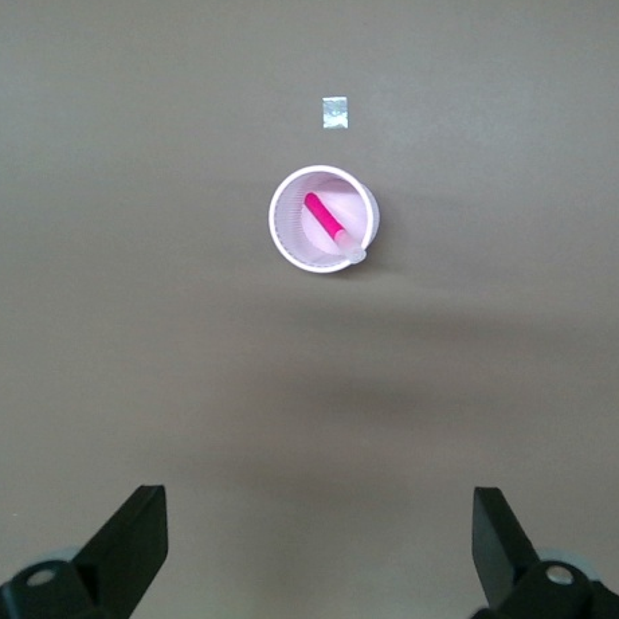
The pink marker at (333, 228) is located 33 centimeters from the end effector's fingertips.
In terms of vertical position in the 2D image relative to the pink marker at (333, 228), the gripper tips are further down.
